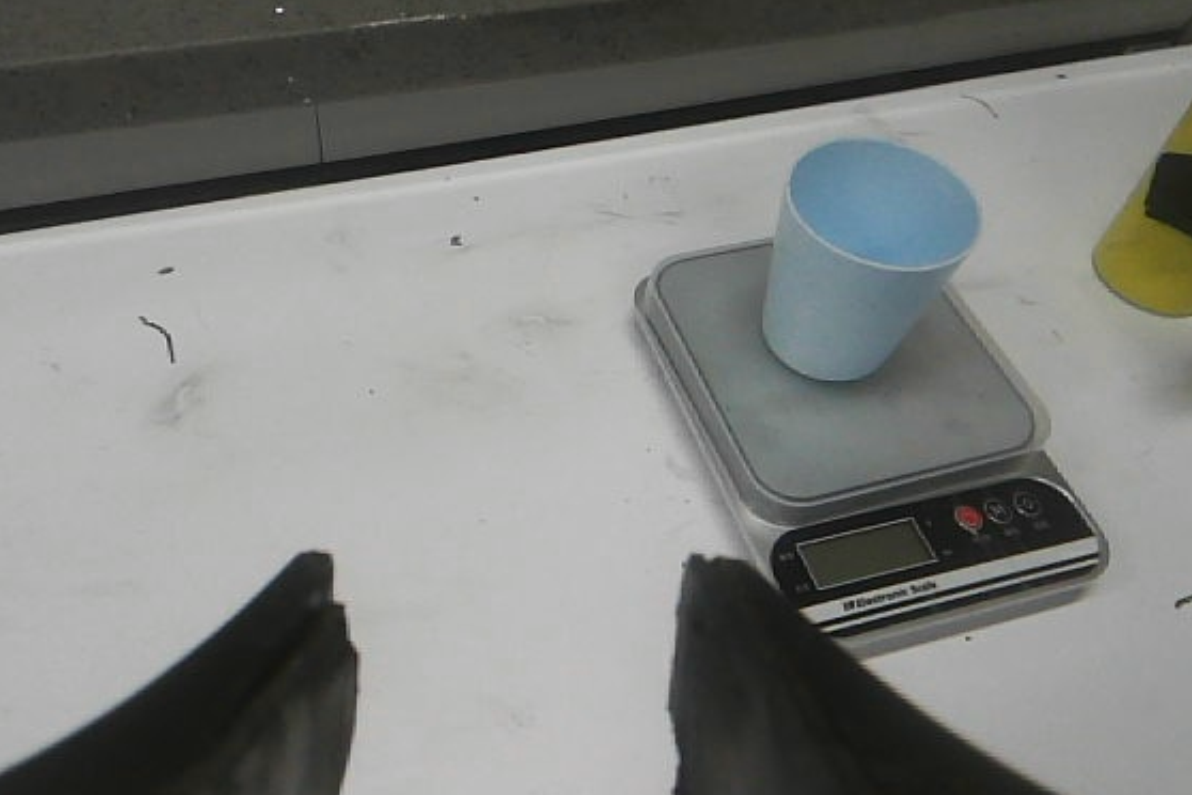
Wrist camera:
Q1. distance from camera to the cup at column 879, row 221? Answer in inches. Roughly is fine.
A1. Approx. 18 in

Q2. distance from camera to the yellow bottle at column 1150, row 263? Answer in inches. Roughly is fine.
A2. Approx. 21 in

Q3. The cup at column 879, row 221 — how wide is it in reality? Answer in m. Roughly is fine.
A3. Approx. 0.07 m

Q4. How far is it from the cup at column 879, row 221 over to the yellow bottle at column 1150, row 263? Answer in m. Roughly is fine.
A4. Approx. 0.19 m

